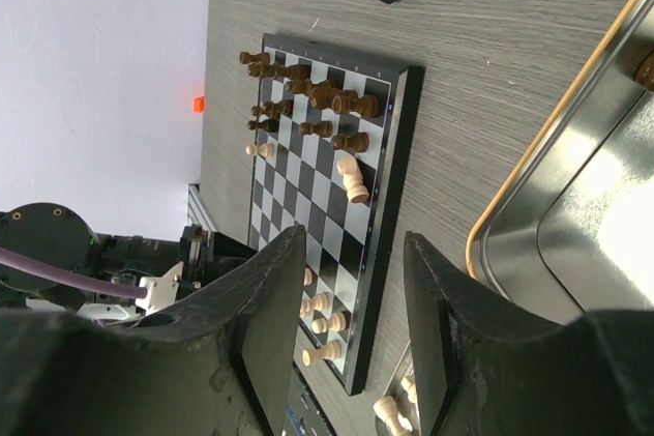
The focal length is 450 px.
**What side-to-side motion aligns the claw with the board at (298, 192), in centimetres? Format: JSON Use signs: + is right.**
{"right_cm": -6.1}

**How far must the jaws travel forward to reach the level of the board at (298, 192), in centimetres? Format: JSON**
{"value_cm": 20.5}

